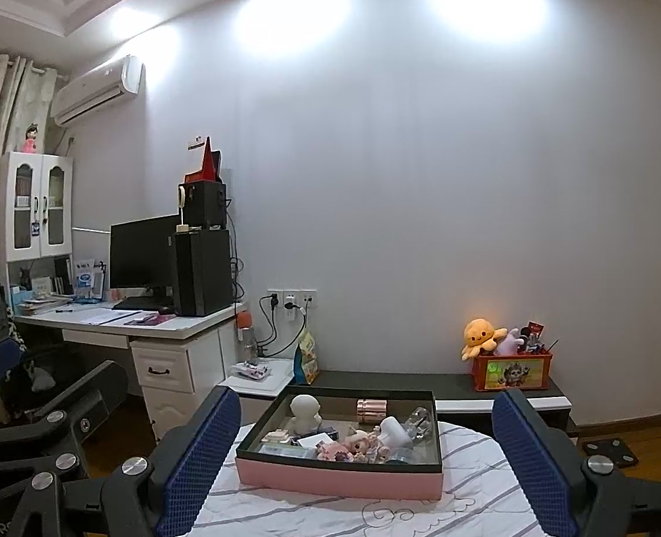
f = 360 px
Is the small doll located at (357,446) farther from the camera than the rose-gold cylinder located at (371,409)? Answer yes or no.
Answer:
No
How much distance separates the camera from pixel (416,147)? Measure in millimetres. A rough figure will do. Leave out the unit.
Answer:
1487
Find the depth of pixel (259,39). Measure in millimetres. A rough figure will do. Leave out the unit.
Answer:
1628
What's the depth of the white figurine located at (305,411) in this frame? Measure in millimetres. A rough figure will do. Leave out the unit.
Answer:
550
Is pixel (498,488) nearer than 200 mm to the camera or not? Answer yes or no.
Answer:
No
Of pixel (87,174) and pixel (507,297), which lies nearer to the camera?
Answer:
pixel (507,297)
